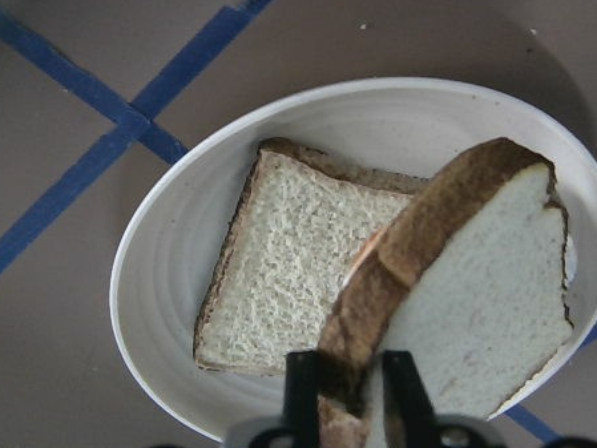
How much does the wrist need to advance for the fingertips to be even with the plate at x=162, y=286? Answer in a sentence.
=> Moving straight along its axis, the tool tip reaches the level of the plate at x=162, y=286 after 82 mm.
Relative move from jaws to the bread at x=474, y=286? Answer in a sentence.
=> The three-part move needed to put the fingertips on the bread at x=474, y=286 is 34 mm right, 24 mm up and 10 mm forward.
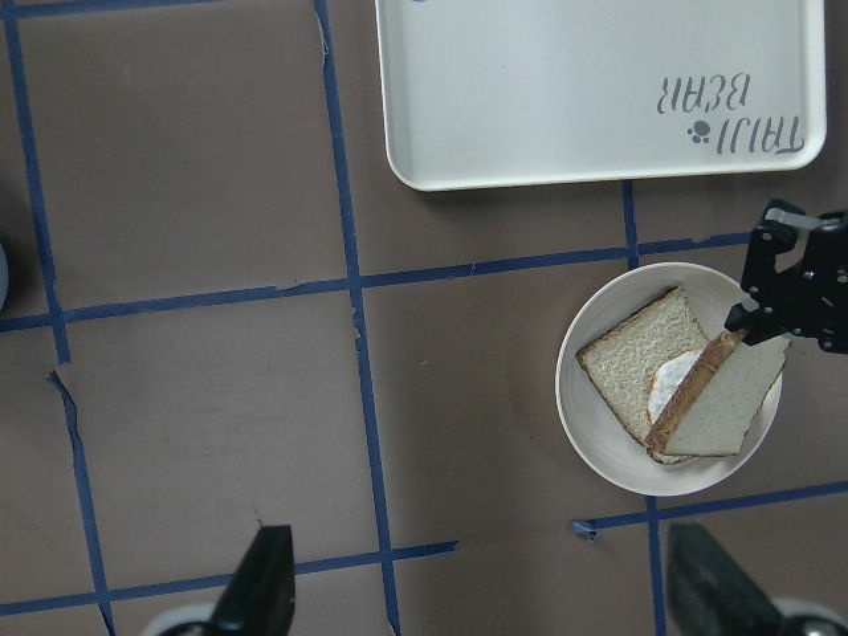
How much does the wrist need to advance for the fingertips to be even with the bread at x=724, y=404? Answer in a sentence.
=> Moving straight along its axis, the tool tip reaches the level of the bread at x=724, y=404 after 319 mm.
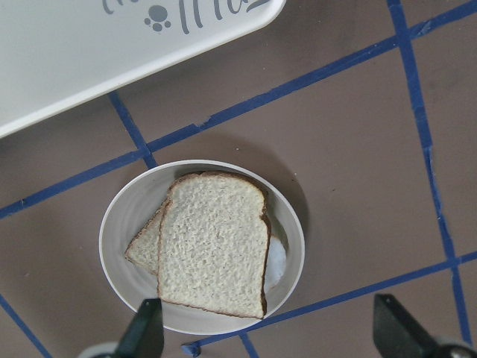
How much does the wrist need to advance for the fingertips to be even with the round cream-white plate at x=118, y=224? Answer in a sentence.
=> Moving straight along its axis, the tool tip reaches the level of the round cream-white plate at x=118, y=224 after 176 mm.
